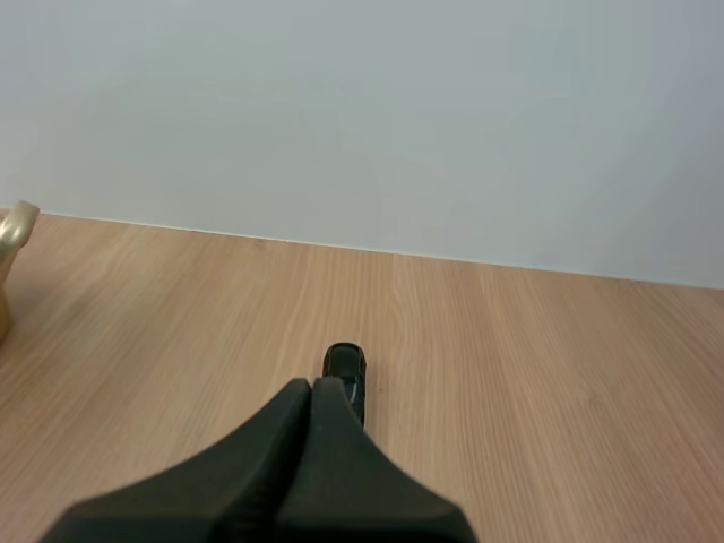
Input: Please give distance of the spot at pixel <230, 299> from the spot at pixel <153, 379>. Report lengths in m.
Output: About 0.094 m, straight-line.
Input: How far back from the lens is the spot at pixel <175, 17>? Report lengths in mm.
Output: About 333 mm from the camera.
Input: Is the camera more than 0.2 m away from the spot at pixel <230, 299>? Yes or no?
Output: yes
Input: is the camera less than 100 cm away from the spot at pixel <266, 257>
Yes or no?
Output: yes
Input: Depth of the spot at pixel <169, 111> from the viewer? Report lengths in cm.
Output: It's 37.3 cm away.
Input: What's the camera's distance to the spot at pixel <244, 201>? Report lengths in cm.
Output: Roughly 41.7 cm from the viewpoint.
